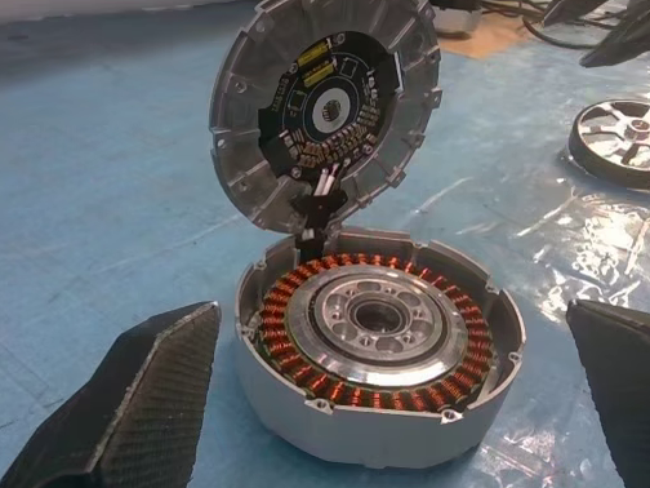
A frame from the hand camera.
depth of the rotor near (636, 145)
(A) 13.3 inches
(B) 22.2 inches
A
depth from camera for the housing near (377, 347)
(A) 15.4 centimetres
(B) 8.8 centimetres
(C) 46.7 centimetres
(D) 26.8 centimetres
A
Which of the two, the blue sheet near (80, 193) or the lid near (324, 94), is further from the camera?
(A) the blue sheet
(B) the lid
A
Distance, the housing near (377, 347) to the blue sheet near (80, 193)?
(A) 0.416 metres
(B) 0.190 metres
B
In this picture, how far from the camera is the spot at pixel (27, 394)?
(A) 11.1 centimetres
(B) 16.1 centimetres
B
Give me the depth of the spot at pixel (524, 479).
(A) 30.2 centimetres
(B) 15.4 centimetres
B
